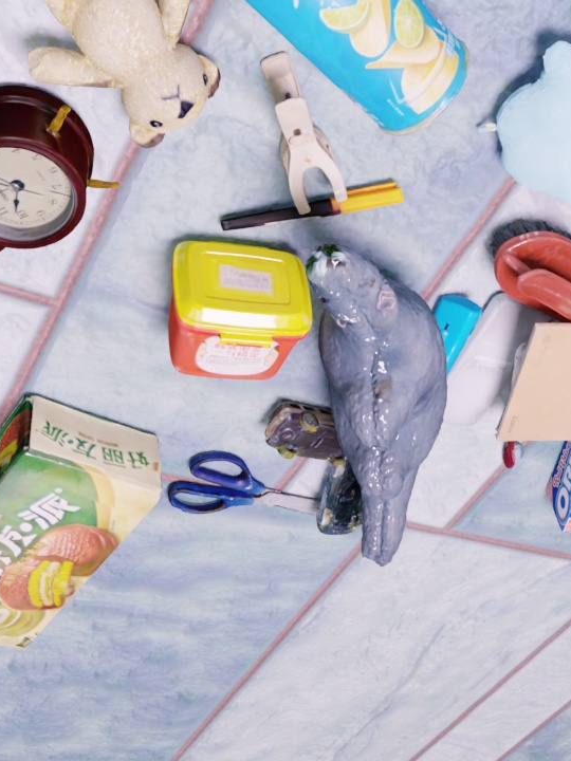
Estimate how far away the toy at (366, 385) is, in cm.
69.8
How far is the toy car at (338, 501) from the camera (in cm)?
86.0
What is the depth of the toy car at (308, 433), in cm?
79.7
